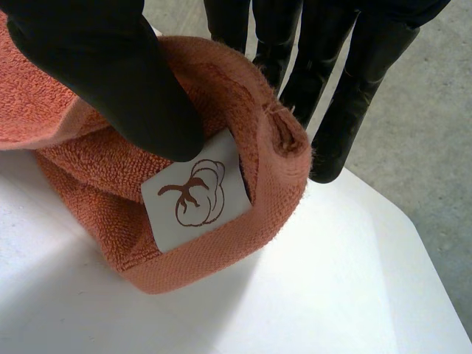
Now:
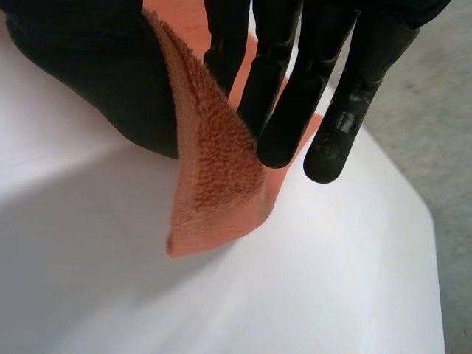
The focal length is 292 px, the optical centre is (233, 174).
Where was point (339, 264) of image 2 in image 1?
[346, 278]
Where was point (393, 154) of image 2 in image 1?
[358, 171]
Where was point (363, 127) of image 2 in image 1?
hidden
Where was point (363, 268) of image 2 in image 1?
[369, 277]
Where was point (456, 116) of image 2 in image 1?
[399, 125]
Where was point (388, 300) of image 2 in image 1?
[403, 305]
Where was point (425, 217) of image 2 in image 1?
[405, 221]
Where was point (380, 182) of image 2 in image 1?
[355, 197]
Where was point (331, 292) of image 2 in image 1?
[348, 307]
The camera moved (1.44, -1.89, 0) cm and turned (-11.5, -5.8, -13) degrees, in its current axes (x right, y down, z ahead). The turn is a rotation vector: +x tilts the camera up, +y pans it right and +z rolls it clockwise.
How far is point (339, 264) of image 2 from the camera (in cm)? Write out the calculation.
Match in image 1: (346, 278)
Lens distortion: small
Without the rotation = (346, 278) rotated by (11.5, 5.8, 13) degrees = (354, 244)
Shift in y = 244 − 264 = -20 px
Pixels from centre = 244 − 174 = 70 px
Depth = (focal length × move down − pixels from centre × move ahead) ÷ shift = (292 × (-1.89) − 70 × 0) ÷ (-20) = (-551.88 − 0) ÷ (-20) = -551.88 ÷ (-20) = 27.6 cm
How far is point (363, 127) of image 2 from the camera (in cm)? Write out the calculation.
Match in image 1: hidden, so can't triangulate
Depth ≈ 59.4 cm
